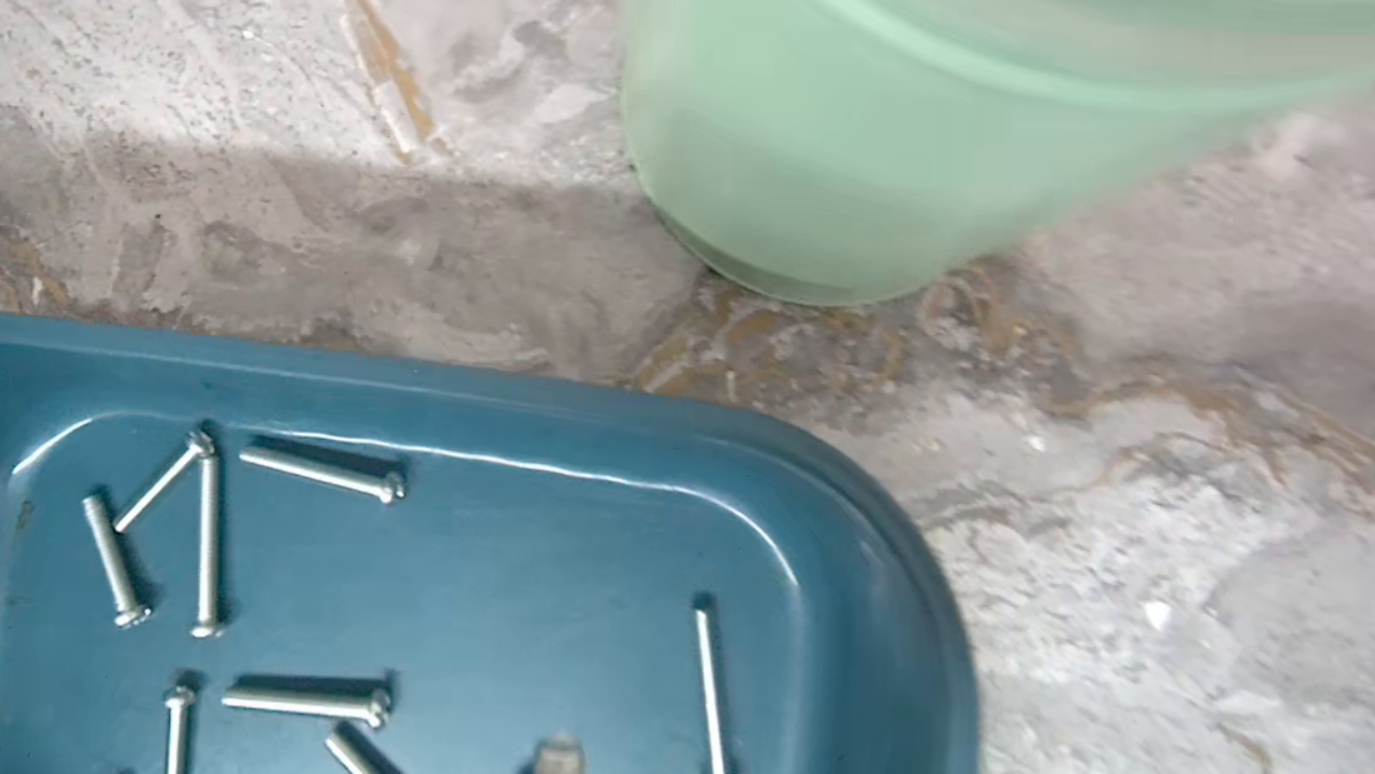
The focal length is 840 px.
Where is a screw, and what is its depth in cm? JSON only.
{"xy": [133, 612], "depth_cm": 21.9}
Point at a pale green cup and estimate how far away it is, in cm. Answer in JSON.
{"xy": [1016, 54], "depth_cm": 7.5}
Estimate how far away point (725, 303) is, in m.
0.218
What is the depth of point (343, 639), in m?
0.219
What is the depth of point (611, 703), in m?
0.212
